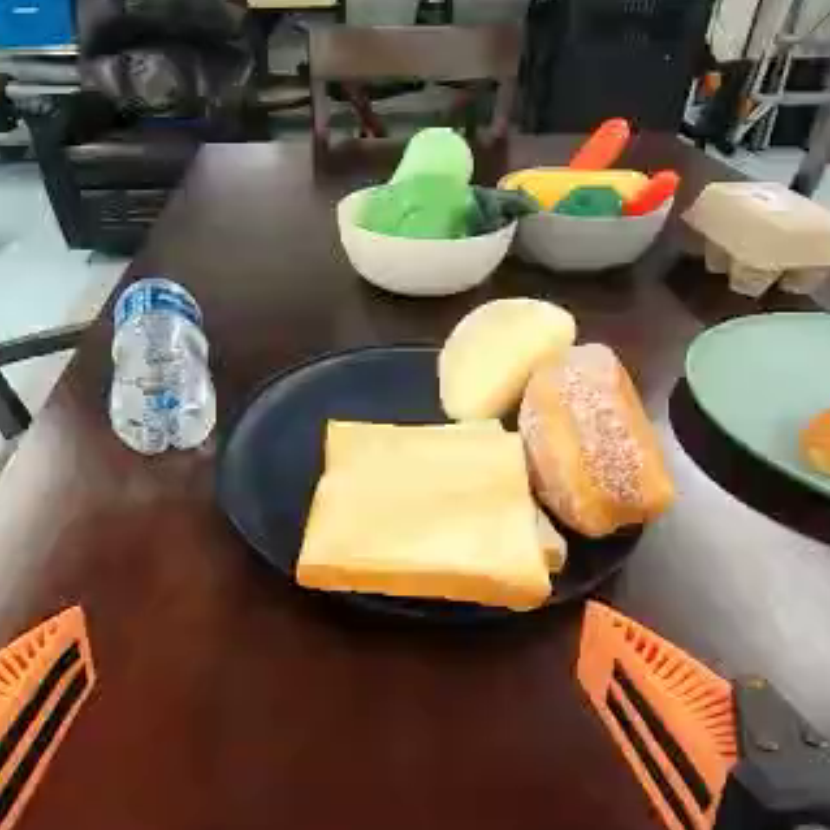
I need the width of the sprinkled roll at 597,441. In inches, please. approximately 2.5 inches
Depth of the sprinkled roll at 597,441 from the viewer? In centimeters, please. approximately 30.6 centimeters
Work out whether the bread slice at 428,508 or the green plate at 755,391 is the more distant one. the green plate
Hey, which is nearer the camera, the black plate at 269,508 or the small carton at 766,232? the black plate
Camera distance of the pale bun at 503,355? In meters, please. approximately 0.386 meters
